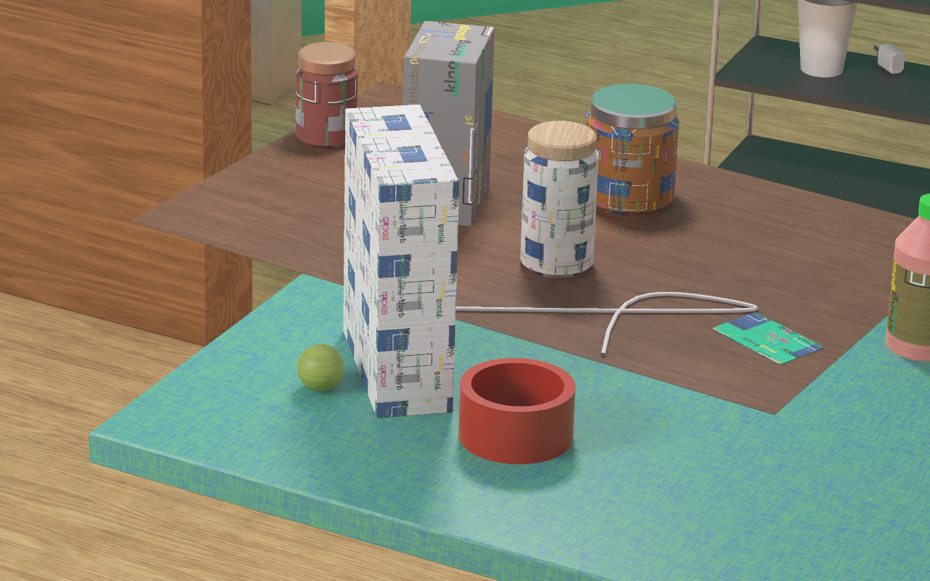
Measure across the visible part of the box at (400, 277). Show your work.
True span: about 26.3 cm
Edges: (399, 415), (402, 105)
Span in pixels = sqrt((402 - 399)^2 + (415 - 105)^2) = 310 px
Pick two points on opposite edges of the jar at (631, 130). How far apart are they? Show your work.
True span: about 12.6 cm
Edges: (626, 214), (635, 84)
Span in pixels = sqrt((635 - 626)^2 + (214 - 84)^2) = 130 px
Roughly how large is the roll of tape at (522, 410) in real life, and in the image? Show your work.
True span: about 9.3 cm
Edges: (459, 409), (574, 412)
Span in pixels = sqrt((574 - 459)^2 + (412 - 409)^2) = 115 px
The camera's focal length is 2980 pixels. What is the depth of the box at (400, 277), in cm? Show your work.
Distance = focal length * true span / span in pixels = 2980 * 26.3 / 310 = 252.8 cm
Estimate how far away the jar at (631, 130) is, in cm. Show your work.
Distance = focal length * true span / span in pixels = 2980 * 12.6 / 130 = 288.8 cm
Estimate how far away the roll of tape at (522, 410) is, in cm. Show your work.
Distance = focal length * true span / span in pixels = 2980 * 9.3 / 115 = 241.0 cm
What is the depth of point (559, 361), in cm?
256.8
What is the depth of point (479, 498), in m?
2.352
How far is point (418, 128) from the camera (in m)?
2.479
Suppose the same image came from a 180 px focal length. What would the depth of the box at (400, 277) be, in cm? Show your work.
Distance = focal length * true span / span in pixels = 180 * 26.3 / 310 = 15.3 cm
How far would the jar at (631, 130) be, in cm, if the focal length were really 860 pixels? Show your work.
Distance = focal length * true span / span in pixels = 860 * 12.6 / 130 = 83.4 cm
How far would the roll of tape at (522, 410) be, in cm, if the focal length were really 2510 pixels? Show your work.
Distance = focal length * true span / span in pixels = 2510 * 9.3 / 115 = 203.0 cm
